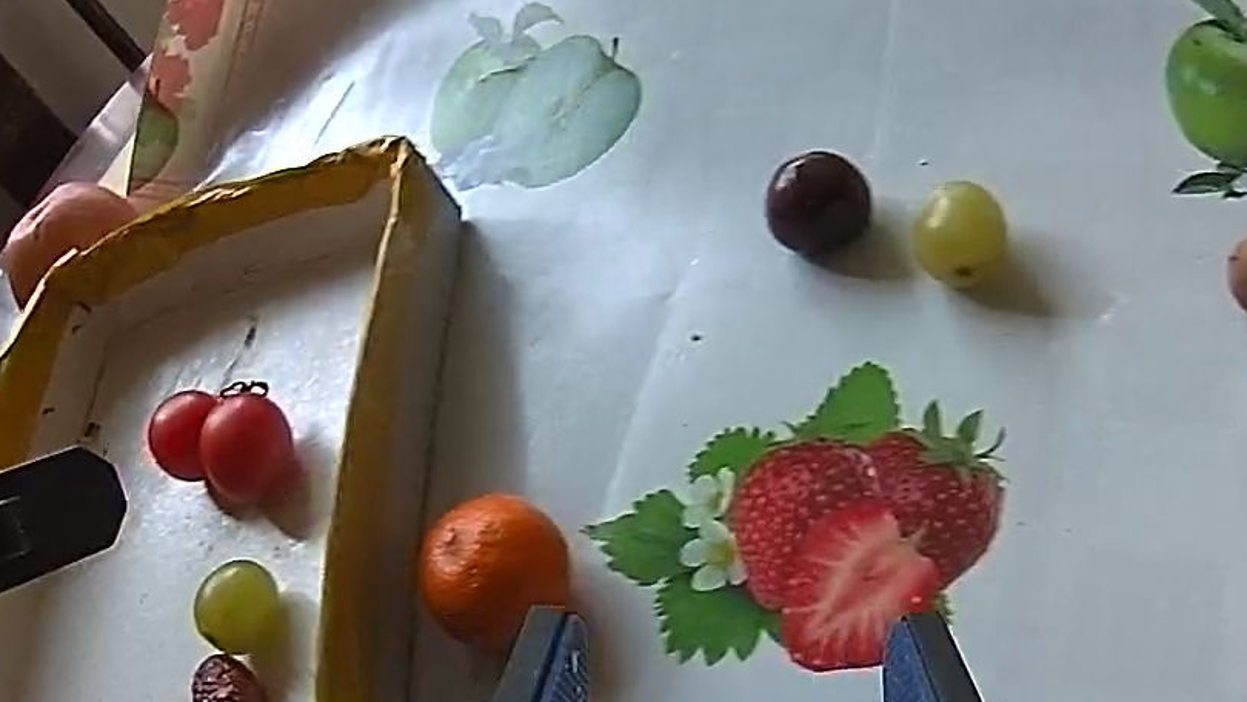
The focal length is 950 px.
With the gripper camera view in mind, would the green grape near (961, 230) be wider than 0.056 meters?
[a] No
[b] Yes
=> a
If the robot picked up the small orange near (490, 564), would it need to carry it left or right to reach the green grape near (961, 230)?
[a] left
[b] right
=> b
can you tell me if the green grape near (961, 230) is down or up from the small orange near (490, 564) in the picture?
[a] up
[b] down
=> a
